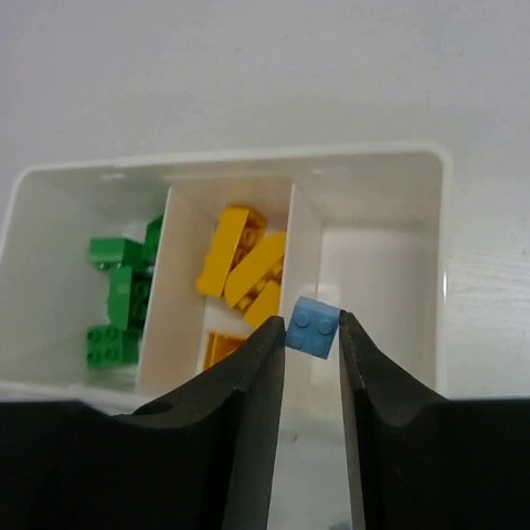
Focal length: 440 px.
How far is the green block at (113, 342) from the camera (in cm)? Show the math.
Physical size ≈ 2.9 cm
Opposite edges: (113, 326), (113, 366)
Size in the image = 366 - 326 = 40 px
Depth = focal length * physical size / size in the image = 440 * 2.9 / 40 = 31.9 cm
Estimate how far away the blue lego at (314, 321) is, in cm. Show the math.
Physical size ≈ 1.8 cm
Opposite edges: (304, 351), (321, 302)
Size in the image = sqrt((321 - 304)^2 + (351 - 302)^2) = 52 px
Depth = focal length * physical size / size in the image = 440 * 1.8 / 52 = 15.2 cm
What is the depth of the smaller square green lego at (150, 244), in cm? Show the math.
Physical size ≈ 3.6 cm
Opposite edges: (148, 262), (155, 218)
Size in the image = sqrt((155 - 148)^2 + (262 - 218)^2) = 45 px
Depth = focal length * physical size / size in the image = 440 * 3.6 / 45 = 35.2 cm
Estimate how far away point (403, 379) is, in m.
0.09
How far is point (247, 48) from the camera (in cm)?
37.7
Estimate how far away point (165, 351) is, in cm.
27.6
